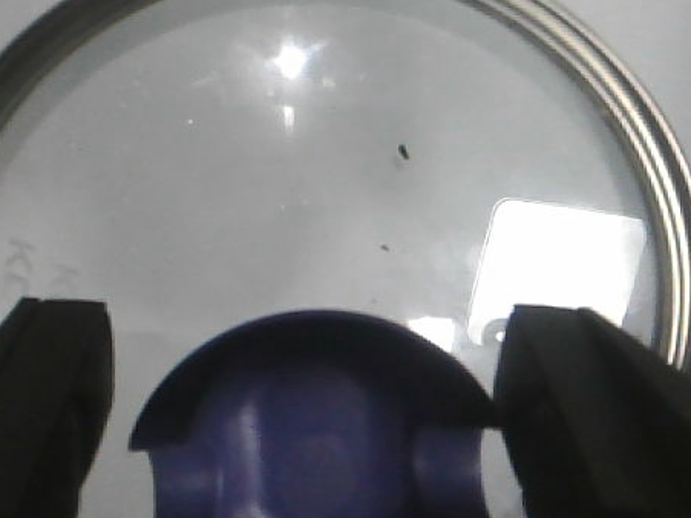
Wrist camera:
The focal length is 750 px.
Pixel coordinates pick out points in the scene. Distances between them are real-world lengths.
I'd like to know the distance between the spot at pixel column 126, row 258 and the spot at pixel column 189, row 60.
distance from the spot at pixel column 126, row 258 to the spot at pixel column 189, row 60 is roughly 0.045 meters
Give me the range from the camera to the spot at pixel column 189, row 60.
The distance between the lens and the spot at pixel column 189, row 60 is 0.149 meters.
Please report the distance between the lens and the spot at pixel column 281, row 278.
Relative to the camera, the spot at pixel column 281, row 278 sits at a depth of 0.167 meters.
does the camera sit more than 0.31 meters from the spot at pixel column 108, row 213
nope
please estimate depth for the spot at pixel column 126, row 258
From where the picture was taken, the spot at pixel column 126, row 258 is about 0.163 meters away.
The spot at pixel column 616, row 160 and the spot at pixel column 578, row 236: distance?
The vector from the spot at pixel column 616, row 160 to the spot at pixel column 578, row 236 has a length of 0.018 meters.
Any idea how far the spot at pixel column 281, row 278 is from the spot at pixel column 108, row 213?
The direct distance between the spot at pixel column 281, row 278 and the spot at pixel column 108, row 213 works out to 0.040 meters.
How far does the camera sit from the spot at pixel column 616, row 160?
The camera sees the spot at pixel column 616, row 160 at a depth of 0.163 meters.
